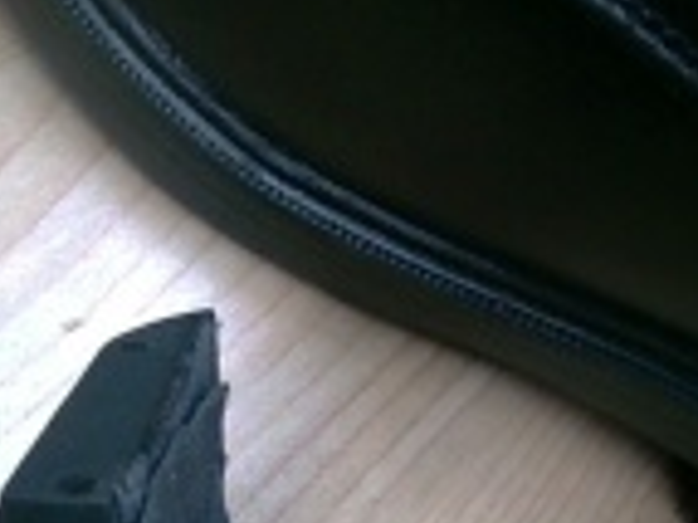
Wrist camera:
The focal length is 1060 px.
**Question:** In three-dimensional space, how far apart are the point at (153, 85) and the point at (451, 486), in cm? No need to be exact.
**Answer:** 7

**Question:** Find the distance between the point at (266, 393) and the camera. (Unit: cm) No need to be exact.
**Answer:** 14

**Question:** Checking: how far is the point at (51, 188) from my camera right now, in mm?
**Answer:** 148

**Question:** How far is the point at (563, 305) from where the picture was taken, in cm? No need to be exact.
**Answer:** 13

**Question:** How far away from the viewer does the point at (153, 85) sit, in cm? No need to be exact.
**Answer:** 14

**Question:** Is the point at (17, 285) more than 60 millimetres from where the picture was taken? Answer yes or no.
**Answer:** yes

